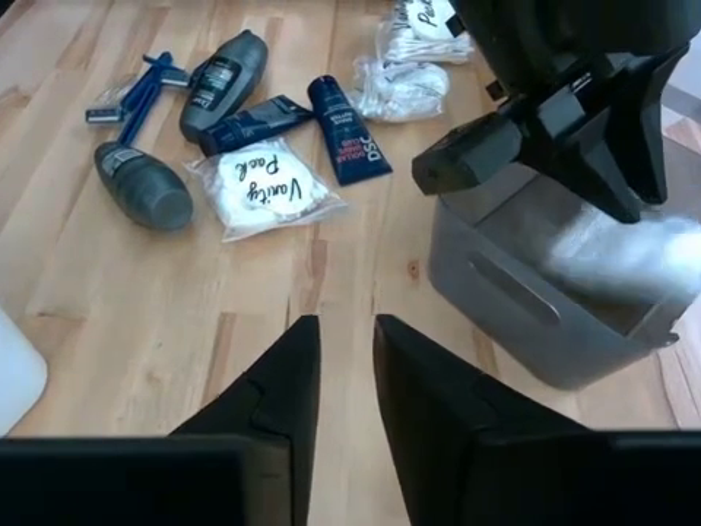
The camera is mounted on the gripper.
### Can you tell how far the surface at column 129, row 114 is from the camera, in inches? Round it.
about 16 in

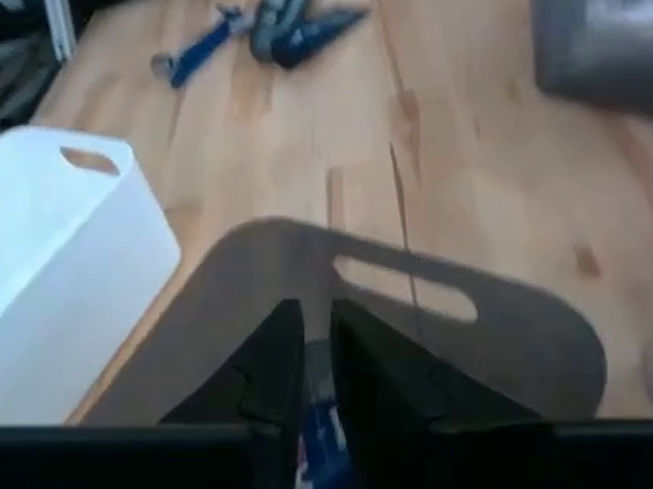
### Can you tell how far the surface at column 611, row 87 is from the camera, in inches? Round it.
about 11 in

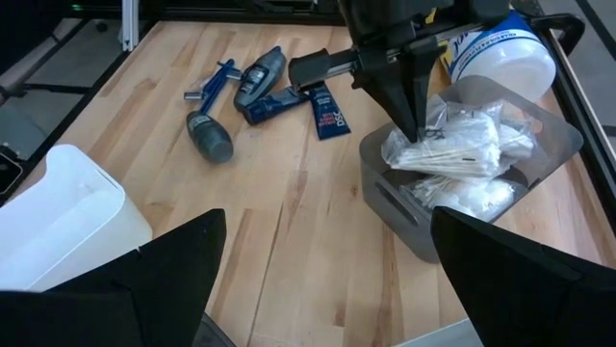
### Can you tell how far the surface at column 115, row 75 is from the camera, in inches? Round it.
about 22 in

